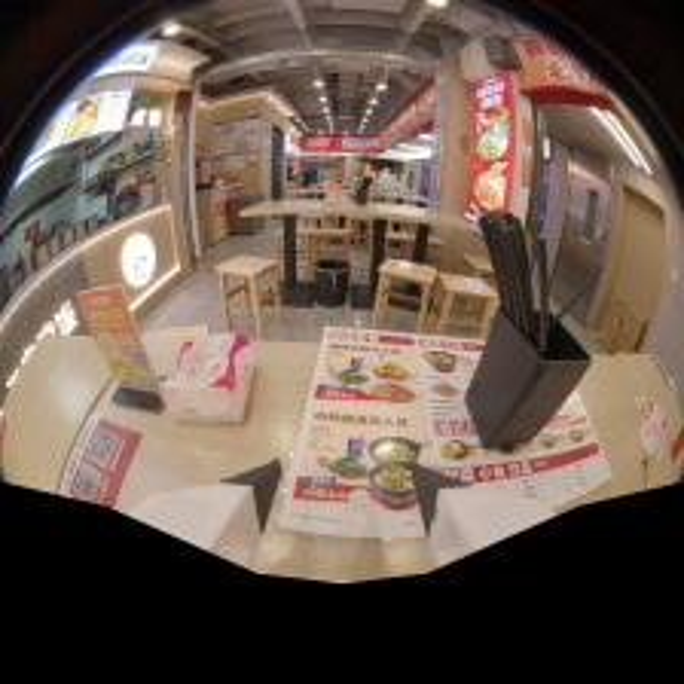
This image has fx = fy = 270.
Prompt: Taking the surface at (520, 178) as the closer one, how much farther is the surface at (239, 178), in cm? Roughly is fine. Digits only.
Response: 259

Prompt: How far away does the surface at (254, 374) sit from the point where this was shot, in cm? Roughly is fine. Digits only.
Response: 32

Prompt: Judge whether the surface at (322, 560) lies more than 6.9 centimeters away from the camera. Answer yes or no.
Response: yes

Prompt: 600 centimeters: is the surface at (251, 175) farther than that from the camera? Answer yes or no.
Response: no

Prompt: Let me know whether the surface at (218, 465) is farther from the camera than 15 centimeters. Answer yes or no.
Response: yes

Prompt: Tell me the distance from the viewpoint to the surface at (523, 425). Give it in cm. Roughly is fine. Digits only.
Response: 21

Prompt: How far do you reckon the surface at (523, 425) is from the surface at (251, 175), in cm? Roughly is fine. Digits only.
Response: 507

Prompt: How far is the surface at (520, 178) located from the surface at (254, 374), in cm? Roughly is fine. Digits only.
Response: 199

